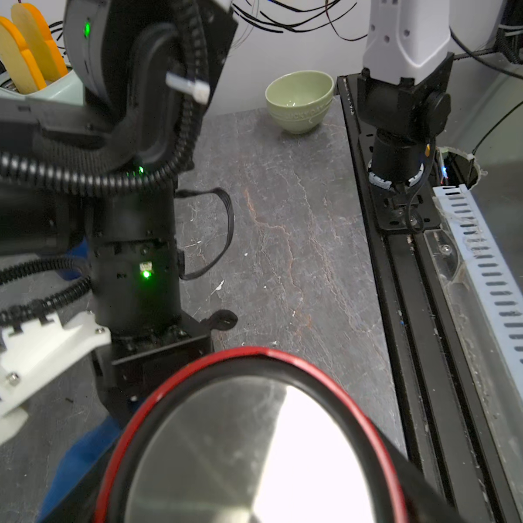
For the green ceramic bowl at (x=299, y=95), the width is 0.103 metres.
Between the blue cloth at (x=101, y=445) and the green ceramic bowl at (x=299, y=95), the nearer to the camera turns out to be the blue cloth.
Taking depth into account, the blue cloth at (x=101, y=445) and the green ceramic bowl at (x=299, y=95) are 0.589 metres apart.
